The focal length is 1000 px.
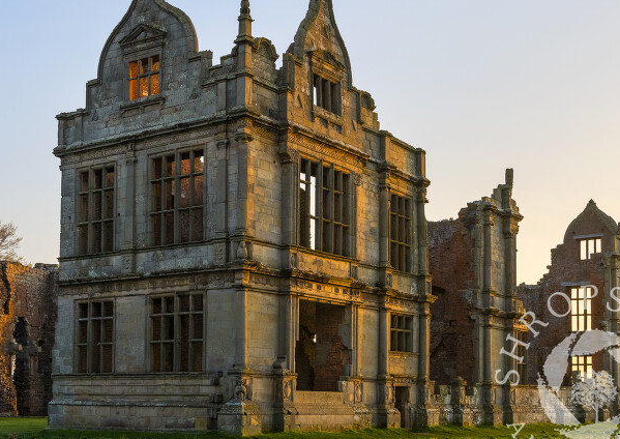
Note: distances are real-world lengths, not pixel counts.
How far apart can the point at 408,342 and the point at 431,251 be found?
769cm

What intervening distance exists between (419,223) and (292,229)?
868 cm

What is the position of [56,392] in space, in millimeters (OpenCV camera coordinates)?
(-7477, 5110, 29527)

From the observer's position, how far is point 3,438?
81.8 ft

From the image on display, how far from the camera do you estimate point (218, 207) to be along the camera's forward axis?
26.9 m

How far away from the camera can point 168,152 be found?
1104 inches

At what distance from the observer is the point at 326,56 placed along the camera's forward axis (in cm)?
3084

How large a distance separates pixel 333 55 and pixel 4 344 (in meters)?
19.7

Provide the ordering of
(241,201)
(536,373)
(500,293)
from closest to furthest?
(241,201) < (500,293) < (536,373)

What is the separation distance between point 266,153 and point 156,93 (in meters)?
3.93

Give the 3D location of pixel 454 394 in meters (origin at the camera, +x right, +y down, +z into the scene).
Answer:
(5.22, 6.31, 36.18)

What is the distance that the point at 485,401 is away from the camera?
3811 centimetres

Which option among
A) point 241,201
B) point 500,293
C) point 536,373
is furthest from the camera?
point 536,373

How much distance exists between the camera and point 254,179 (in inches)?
1058

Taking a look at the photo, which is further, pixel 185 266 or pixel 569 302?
pixel 569 302

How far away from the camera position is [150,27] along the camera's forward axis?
2895 centimetres

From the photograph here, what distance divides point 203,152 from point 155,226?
2633 mm

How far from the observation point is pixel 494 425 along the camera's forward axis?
37652 mm

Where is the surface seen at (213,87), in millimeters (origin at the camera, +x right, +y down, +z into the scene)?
(-2642, -3621, 27423)

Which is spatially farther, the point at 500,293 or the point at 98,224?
the point at 500,293

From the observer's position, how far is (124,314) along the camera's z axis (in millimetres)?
28331

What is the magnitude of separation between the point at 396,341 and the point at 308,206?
669 cm

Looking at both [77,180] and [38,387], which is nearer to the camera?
[77,180]
